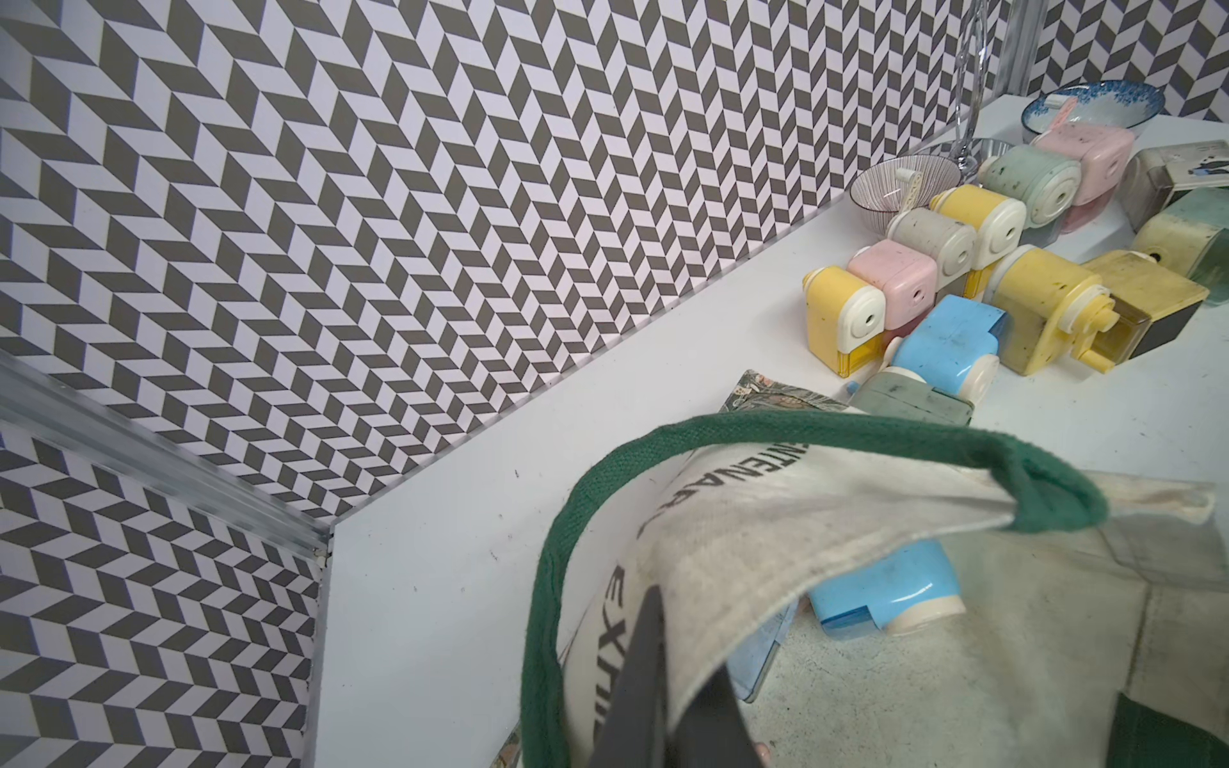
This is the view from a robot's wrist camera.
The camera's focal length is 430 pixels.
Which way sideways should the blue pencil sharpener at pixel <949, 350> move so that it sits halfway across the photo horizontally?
Left.

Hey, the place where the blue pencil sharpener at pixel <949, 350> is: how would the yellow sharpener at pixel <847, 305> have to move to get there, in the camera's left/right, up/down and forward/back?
Right by 6.4 centimetres, down by 4.4 centimetres, back by 4.5 centimetres.

